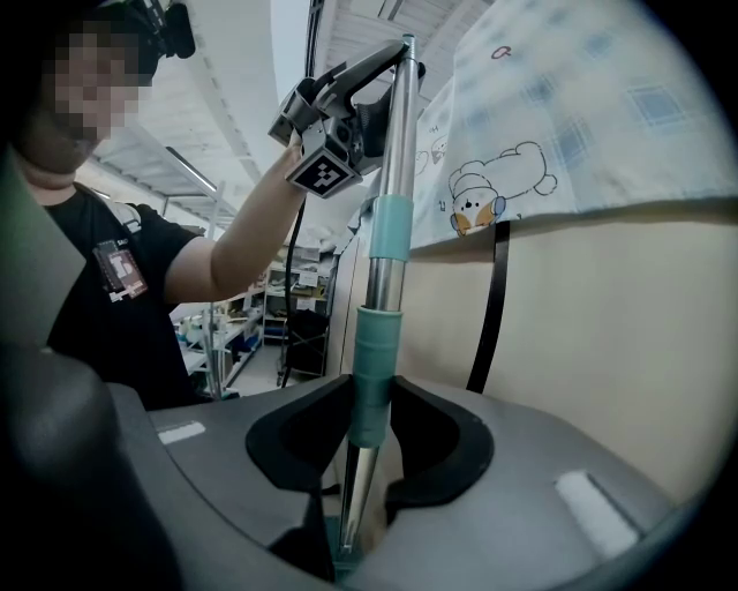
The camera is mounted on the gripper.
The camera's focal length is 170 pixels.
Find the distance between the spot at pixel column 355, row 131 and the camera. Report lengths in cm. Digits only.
14
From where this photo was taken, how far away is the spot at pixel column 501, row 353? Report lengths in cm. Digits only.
13
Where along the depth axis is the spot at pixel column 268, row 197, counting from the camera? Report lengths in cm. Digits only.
20
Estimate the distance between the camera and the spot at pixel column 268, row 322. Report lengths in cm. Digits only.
259
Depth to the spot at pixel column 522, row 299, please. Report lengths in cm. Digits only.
11
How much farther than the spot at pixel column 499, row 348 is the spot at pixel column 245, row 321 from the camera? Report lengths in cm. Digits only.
178
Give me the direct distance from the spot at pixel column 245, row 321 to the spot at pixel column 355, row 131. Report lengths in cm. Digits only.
244
